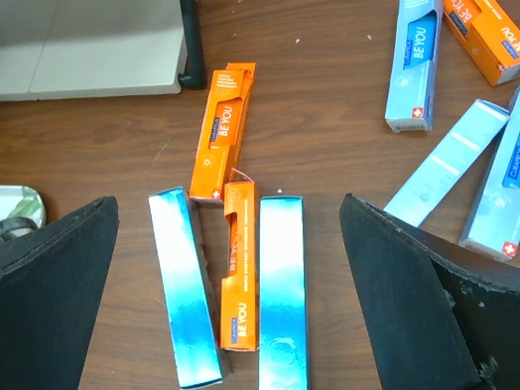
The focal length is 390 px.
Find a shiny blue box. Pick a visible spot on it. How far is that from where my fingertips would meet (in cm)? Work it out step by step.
Where the fingertips would meet: pixel (227, 205), depth ≈ 14.9 cm
Shiny blue box: pixel (281, 238), depth ≈ 36.1 cm
Forward = object depth − fingertip depth = 36.1 − 14.9 = 21.2 cm
Right of the fingertips ≈ 4.8 cm
Down from the fingertips ≈ 5.7 cm
Straight-line distance = √(forward² + right² + down²) = √(21.2² + 4.8² + 5.7²) = 22.5 cm
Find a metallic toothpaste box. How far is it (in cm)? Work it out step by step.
Location: (479, 124)
Edges: (433, 150), (461, 174)
Span in the image = √((461 − 433)² + (174 − 150)²) = 37 px
Real span ≈ 3.1 cm
Depth = focal length × real span ÷ span in the image = 390 × 3.1 ÷ 37 = 32.7 cm
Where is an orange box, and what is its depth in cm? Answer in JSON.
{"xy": [499, 50], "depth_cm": 37.7}
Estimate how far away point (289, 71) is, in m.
0.48
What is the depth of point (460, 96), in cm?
40.9
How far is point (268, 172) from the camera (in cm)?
44.0
